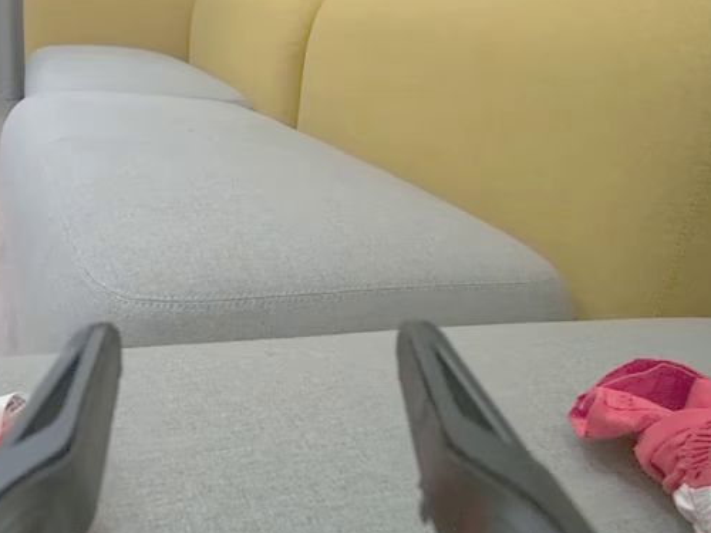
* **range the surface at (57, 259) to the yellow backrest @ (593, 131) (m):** 0.63
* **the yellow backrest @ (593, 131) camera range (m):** 0.86
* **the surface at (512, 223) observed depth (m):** 0.98
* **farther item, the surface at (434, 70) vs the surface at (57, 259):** surface at (434, 70)
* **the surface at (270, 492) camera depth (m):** 0.29
